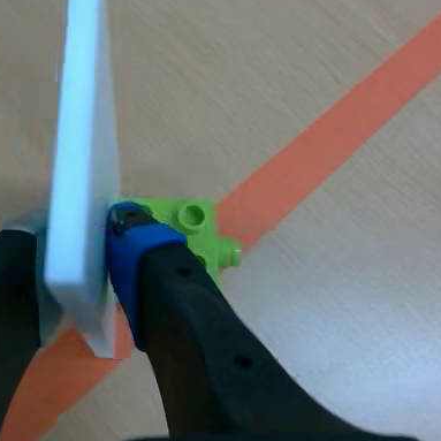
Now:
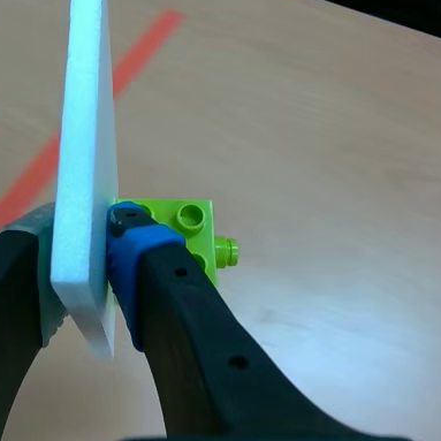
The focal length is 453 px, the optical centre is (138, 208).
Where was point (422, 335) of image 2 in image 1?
out of view
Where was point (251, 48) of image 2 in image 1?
out of view
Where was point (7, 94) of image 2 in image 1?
out of view
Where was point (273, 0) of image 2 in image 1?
out of view
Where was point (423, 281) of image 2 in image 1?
out of view
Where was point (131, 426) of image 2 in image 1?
out of view
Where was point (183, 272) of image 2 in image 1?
on the gripper
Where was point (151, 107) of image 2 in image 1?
out of view
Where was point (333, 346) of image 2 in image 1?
out of view
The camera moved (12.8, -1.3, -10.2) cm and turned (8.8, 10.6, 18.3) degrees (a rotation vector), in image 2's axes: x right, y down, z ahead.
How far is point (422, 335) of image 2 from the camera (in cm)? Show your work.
In image 1: out of view, so can't triangulate
Estimated depth ~ 27.0 cm
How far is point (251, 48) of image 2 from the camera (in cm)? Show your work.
In image 1: out of view, so can't triangulate
Estimated depth ~ 40.5 cm
